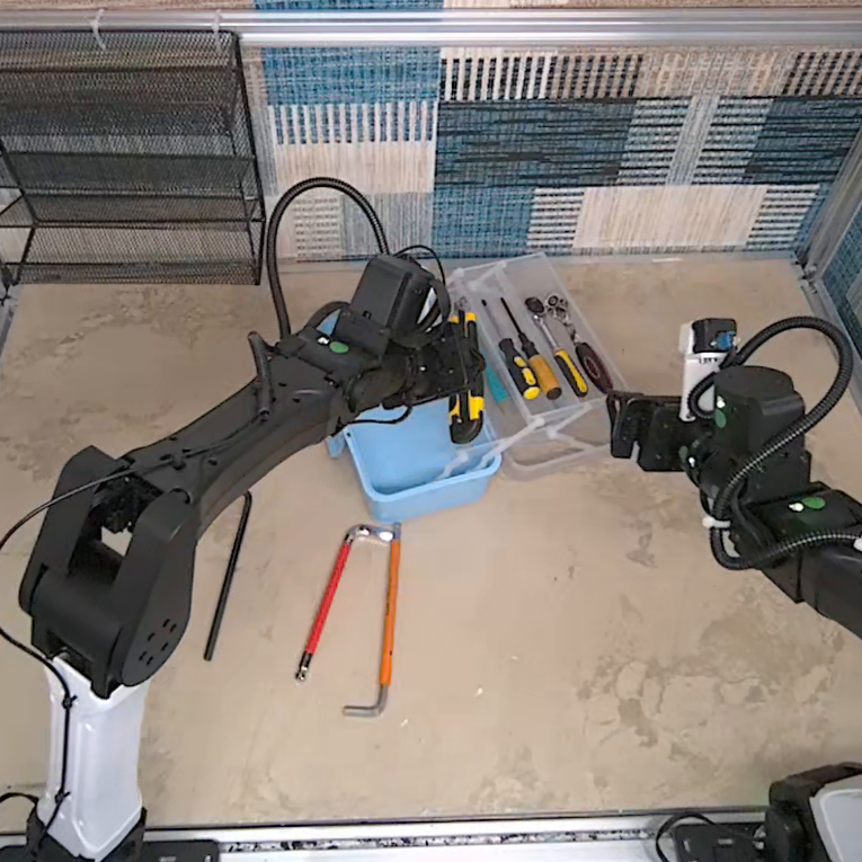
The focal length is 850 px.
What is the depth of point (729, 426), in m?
0.673
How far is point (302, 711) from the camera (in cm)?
84.6
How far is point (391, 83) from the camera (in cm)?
105.8
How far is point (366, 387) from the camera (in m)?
0.686
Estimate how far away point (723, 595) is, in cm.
91.1
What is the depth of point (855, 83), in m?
1.063
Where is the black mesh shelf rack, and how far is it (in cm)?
(86, 158), 112.5 cm
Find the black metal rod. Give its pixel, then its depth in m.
(210, 645), 0.890 m
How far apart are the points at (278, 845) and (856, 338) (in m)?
0.976
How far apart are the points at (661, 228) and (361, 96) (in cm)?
49.0
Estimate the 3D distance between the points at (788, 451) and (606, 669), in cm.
33.8
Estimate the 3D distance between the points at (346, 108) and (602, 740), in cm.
77.4
